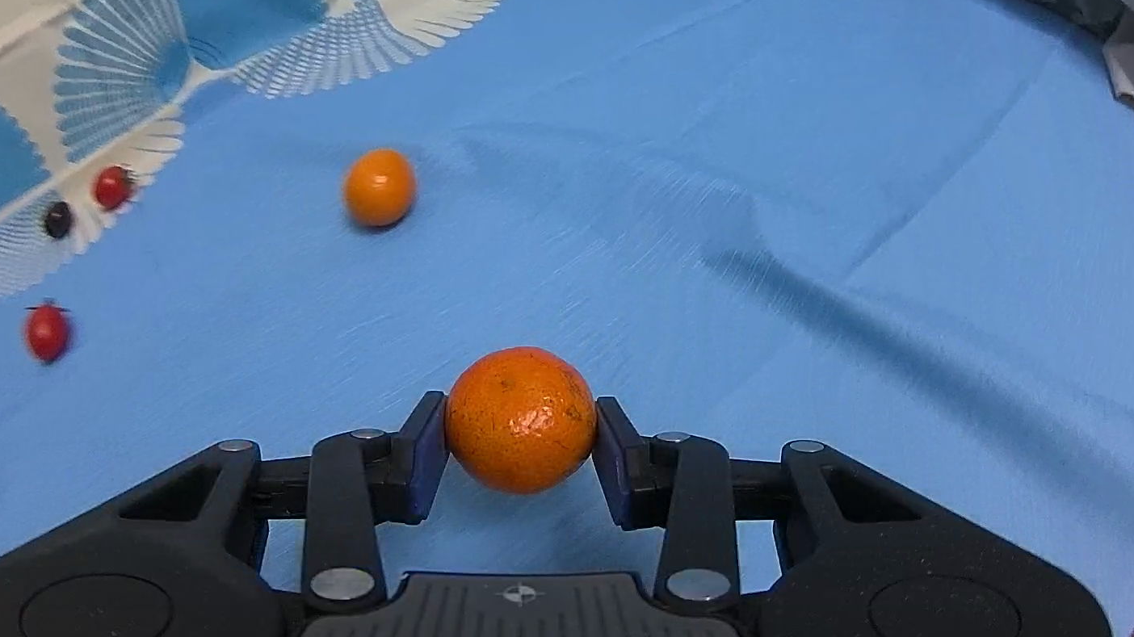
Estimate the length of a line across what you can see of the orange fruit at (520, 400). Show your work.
Real size ≈ 3.3 cm
Endpoints: (520, 347), (520, 493)
Apparent size = 493 - 347 = 146 px
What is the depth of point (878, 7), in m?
0.38
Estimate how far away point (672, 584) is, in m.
0.06
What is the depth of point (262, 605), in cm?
5.1
